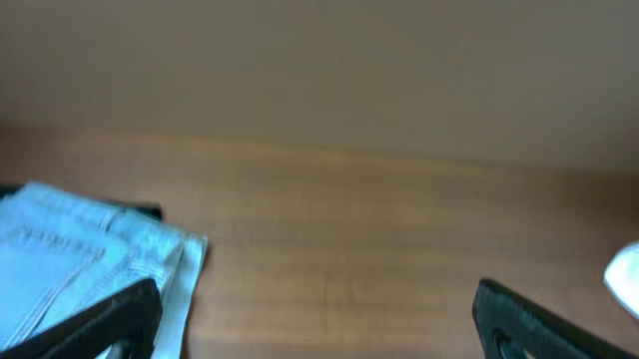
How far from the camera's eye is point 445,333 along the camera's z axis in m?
0.43

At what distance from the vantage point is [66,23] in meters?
0.47

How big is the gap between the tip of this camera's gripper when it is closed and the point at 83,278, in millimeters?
372

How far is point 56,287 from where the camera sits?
0.34 meters

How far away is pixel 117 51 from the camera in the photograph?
508 mm

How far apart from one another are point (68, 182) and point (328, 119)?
45.2 centimetres

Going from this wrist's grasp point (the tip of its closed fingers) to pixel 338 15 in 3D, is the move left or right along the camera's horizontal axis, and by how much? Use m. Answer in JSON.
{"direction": "right", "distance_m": 0.029}

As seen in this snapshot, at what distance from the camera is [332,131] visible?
2.074ft

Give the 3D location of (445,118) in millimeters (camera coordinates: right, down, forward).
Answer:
(239, -118, 614)

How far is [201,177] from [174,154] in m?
0.08

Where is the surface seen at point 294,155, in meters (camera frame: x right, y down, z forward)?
(-0.051, -0.050, 0.640)

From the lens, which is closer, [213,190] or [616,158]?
[213,190]

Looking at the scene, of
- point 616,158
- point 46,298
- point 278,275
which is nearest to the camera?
point 46,298

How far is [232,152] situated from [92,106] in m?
0.26

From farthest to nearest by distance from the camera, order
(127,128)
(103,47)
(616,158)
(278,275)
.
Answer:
(616,158) → (127,128) → (103,47) → (278,275)

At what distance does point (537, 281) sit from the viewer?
0.50 m

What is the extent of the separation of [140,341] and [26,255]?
0.40 meters

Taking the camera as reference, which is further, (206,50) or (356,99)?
(356,99)

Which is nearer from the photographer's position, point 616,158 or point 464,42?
point 464,42

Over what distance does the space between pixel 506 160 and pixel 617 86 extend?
0.710ft

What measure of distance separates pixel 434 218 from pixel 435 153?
171mm

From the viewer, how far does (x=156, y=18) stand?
0.47 metres

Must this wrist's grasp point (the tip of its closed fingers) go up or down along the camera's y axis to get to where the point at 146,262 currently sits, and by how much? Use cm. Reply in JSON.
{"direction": "down", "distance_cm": 6.3}

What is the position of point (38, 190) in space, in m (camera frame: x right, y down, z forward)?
(-0.377, 0.014, 0.429)

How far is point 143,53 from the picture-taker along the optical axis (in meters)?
0.51

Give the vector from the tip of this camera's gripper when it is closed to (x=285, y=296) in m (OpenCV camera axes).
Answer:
(-0.046, 0.123, 0.341)

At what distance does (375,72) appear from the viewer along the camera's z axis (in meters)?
0.54
